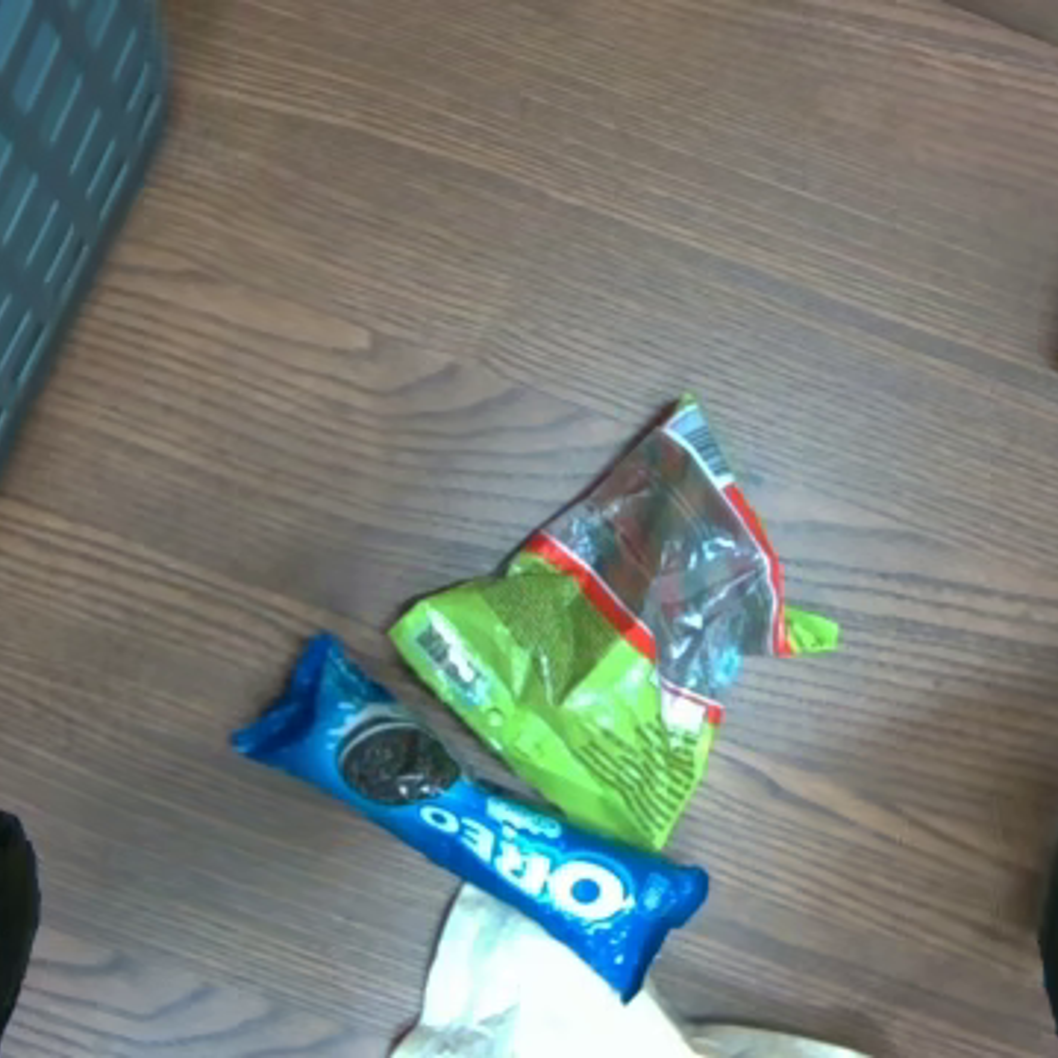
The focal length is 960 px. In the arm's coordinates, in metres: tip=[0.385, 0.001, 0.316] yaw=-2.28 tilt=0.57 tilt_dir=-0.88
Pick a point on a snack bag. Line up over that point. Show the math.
Snack bag: pixel (583, 648)
Where the gripper would land: (440, 687)
Offset right in the image ≈ 0.057 m
Offset up in the image ≈ 0.017 m
Image right, in the arm's axes = (cos(yaw), sin(yaw)) = (cos(-2.28), sin(-2.28)) = (-0.651, -0.759)
Image up, in the arm's axes = (-sin(yaw), cos(yaw)) = (0.759, -0.651)
Move = offset right · image right + offset up · image up = 0.057 · (-0.651, -0.759) + 0.017 · (0.759, -0.651) = (-0.024, -0.054) m
Goal = tip + move = (0.385, 0.001) + (-0.024, -0.054) = (0.361, -0.053) m
Length of the move = √((-0.024)² + (-0.054)²) = 0.059 m
Lined up before the move (within 0.02 m)? 0.059 ≥ 0.02, so no
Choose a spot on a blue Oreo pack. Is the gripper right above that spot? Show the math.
Blue Oreo pack: pixel (609, 897)
Where the gripper would land: (440, 687)
Offset right in the image ≈ 0.068 m
Offset up in the image ≈ -0.081 m
Image right, in the arm's axes = (cos(yaw), sin(yaw)) = (cos(-2.28), sin(-2.28)) = (-0.651, -0.759)
Image up, in the arm's axes = (-sin(yaw), cos(yaw)) = (0.759, -0.651)
Move = offset right · image right + offset up · image up = 0.068 · (-0.651, -0.759) + (-0.081) · (0.759, -0.651) = (-0.106, 0.001) m
Goal = tip + move = (0.385, 0.001) + (-0.106, 0.001) = (0.279, 0.002) m
Length of the move = √((-0.106)² + 0.001²) = 0.106 m
Lined up (within 0.02 m)? 0.106 ≥ 0.02, so no
